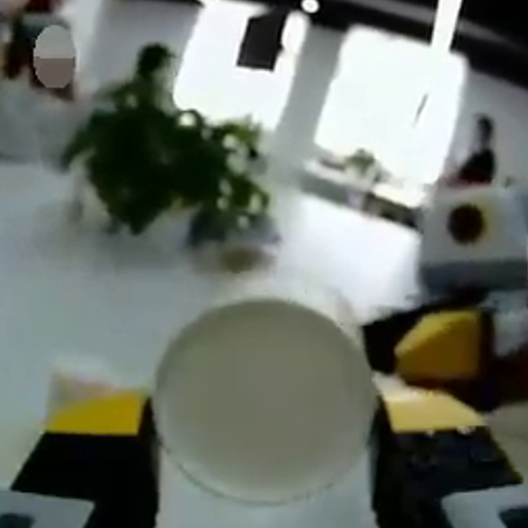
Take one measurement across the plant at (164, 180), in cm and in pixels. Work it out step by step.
True size ≈ 25.2 cm
Opposite edges: (125, 226), (215, 121)
Size in pixels = √((215 - 125)² + (226 - 121)²) = 138 px
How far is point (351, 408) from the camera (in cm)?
9.3
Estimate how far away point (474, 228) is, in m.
0.246
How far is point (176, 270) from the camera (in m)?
0.807
